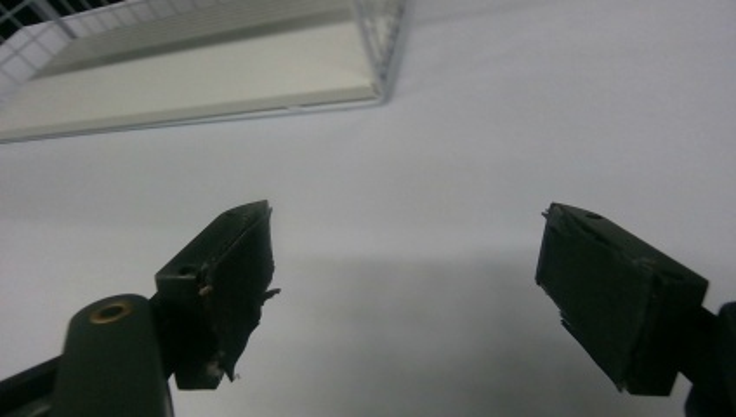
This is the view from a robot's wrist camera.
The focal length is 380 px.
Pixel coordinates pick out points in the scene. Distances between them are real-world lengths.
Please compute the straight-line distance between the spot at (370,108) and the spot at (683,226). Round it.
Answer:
~16 cm
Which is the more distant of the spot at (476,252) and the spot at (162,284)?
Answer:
the spot at (476,252)
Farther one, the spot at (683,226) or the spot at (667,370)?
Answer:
the spot at (683,226)
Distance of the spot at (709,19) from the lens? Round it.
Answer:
~19 cm
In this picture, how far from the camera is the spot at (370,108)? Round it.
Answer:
~23 cm
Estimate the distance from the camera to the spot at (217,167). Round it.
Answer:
~23 cm
